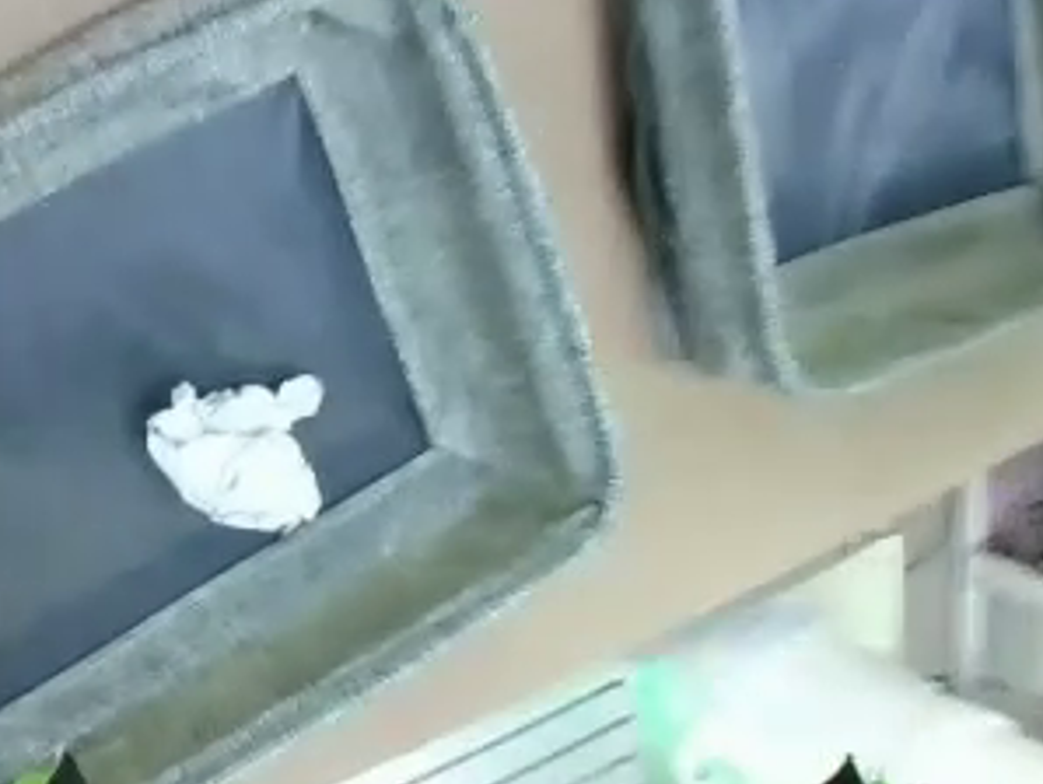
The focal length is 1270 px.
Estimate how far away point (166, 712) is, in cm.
45.6
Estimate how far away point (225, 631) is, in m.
0.477
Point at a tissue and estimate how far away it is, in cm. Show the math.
Pixel: (236, 449)
Edge pixels: (148, 455), (302, 455)
Span in the image = 302 - 148 = 154 px
Actual span ≈ 5.6 cm
Depth = focal length × actual span / span in the image = 1270 × 5.6 / 154 = 46.2 cm
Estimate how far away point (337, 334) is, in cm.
48.5
